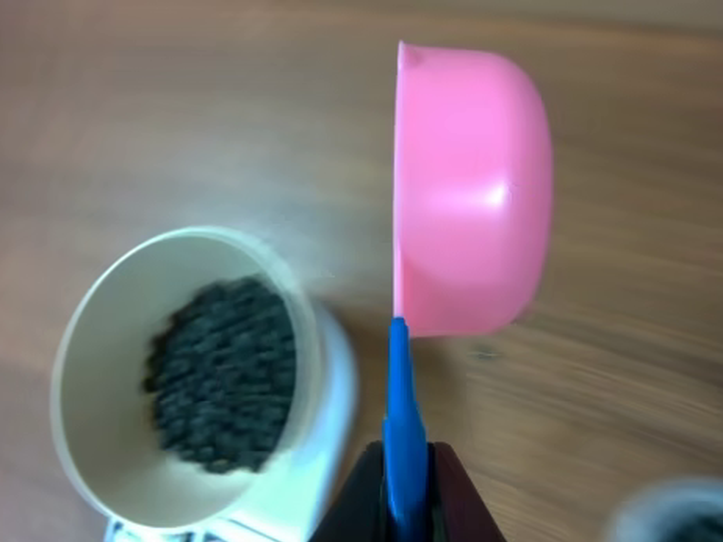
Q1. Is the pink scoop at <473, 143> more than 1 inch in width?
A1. yes

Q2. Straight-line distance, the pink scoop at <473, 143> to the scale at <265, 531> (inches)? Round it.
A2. 12

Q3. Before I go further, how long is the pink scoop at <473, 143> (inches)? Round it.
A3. 3

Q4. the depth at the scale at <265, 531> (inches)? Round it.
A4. 13

